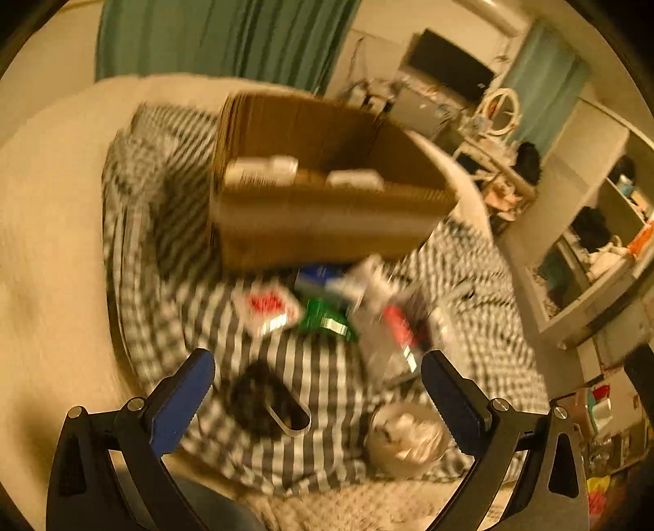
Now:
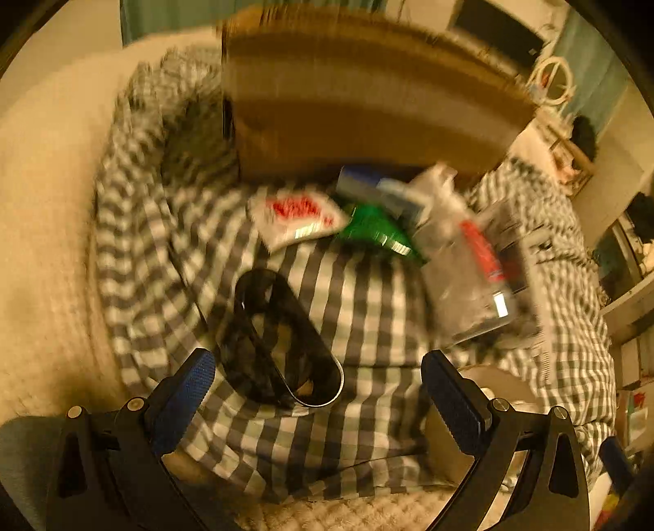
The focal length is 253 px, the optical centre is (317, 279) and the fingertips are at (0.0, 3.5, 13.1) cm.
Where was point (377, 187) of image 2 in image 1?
[324, 286]
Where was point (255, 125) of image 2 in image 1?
[237, 248]
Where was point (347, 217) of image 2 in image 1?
[303, 309]
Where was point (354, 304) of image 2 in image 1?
[311, 368]
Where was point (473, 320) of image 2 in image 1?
[393, 373]
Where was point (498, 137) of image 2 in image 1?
[421, 230]
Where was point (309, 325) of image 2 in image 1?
[283, 386]
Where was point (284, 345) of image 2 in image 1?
[269, 398]
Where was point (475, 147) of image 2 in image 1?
[401, 239]
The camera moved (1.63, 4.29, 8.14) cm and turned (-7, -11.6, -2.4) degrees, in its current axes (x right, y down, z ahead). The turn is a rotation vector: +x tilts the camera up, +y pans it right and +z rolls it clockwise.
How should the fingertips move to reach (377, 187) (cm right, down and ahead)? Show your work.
In image 1: (324, 286)
Lens distortion: too large to triangulate
Estimated depth ≈ 16.8 cm
Right of the camera ≈ 4.3 cm
Down from the camera ≈ -6.6 cm
From the fingertips = (right, down, depth) − fingertips = (4.3, -6.6, 16.8) − (0.0, 3.5, 13.1) = (4.3, -10.1, 3.7) cm
Would the fingertips close on that exact spot? no
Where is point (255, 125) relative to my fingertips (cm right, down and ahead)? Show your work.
In image 1: (237, 248)
Lens distortion: too large to triangulate
Estimated depth ≈ 13.8 cm
Right of the camera ≈ -4.0 cm
Down from the camera ≈ -10.0 cm
From the fingertips = (right, down, depth) − fingertips = (-4.0, -10.0, 13.8) − (0.0, 3.5, 13.1) = (-4.0, -13.5, 0.7) cm
Would the fingertips close on that exact spot? no
